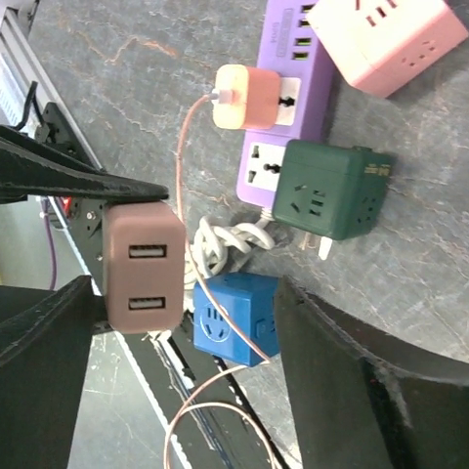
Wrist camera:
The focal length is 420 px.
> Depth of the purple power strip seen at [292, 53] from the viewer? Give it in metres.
~0.302 m
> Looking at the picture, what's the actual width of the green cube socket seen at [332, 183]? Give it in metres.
~0.071 m
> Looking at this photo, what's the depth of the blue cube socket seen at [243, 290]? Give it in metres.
~0.323 m
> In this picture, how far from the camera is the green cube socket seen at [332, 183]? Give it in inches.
~10.3 in
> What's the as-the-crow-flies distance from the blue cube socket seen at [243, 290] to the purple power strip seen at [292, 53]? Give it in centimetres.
~17.7 cm
